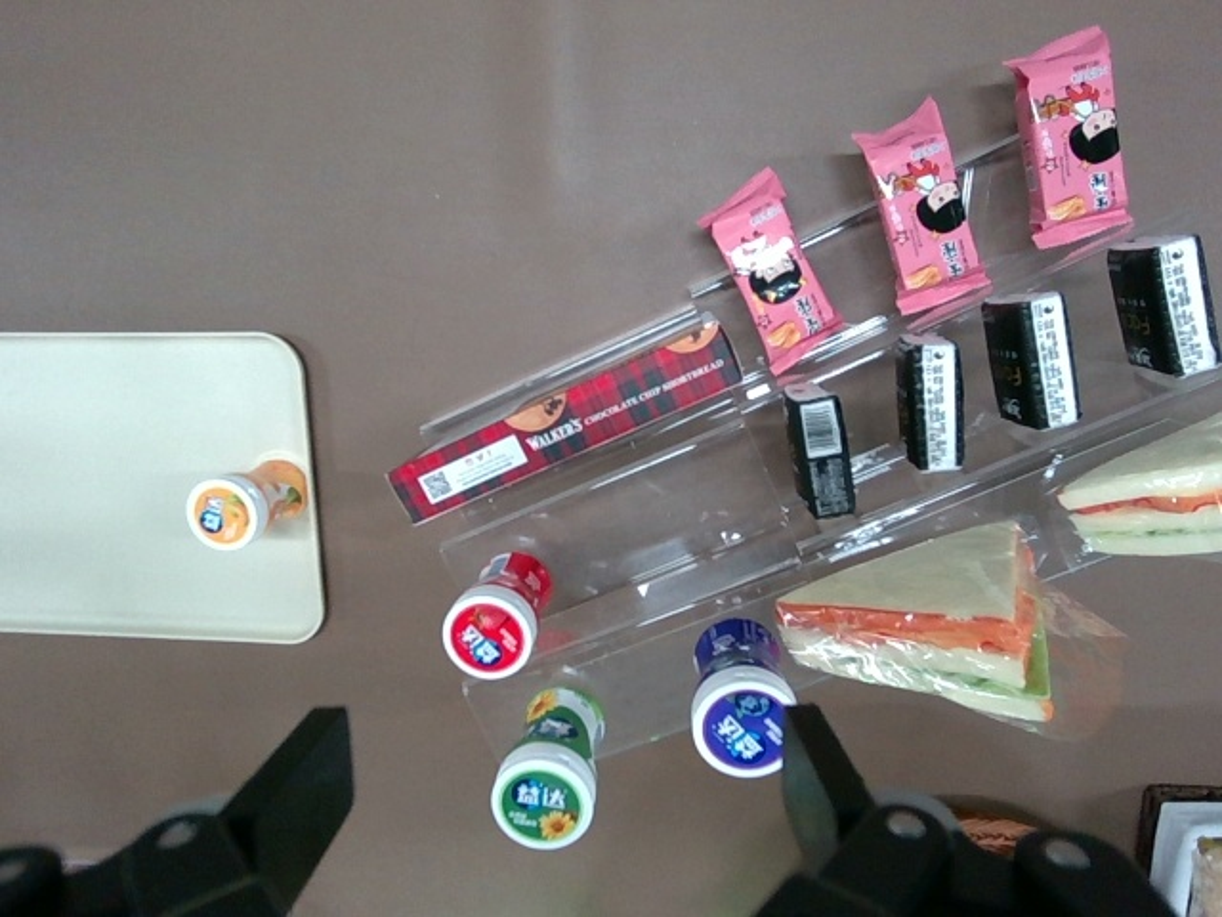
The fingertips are 16.8 in off the table.
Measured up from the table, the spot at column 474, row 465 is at 4.4 in.
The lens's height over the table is 22.3 in.
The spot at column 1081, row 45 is 2.2 in above the table.
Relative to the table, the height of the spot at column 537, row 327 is 0.0 in.
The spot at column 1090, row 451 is 5.7 in above the table.
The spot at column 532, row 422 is 4.4 in above the table.
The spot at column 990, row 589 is 8.7 in above the table.
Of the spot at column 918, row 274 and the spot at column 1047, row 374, the spot at column 918, row 274 is lower.
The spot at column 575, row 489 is 1.1 in above the table.
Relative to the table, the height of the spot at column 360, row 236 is 0.0 in.
